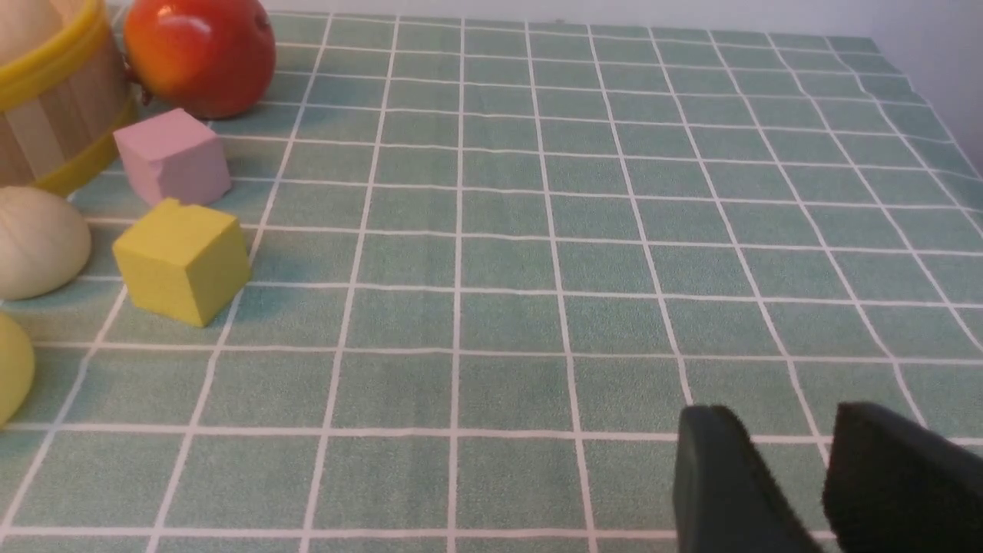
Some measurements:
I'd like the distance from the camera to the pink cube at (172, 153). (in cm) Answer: 32.1cm
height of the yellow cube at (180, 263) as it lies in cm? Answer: 3.6cm
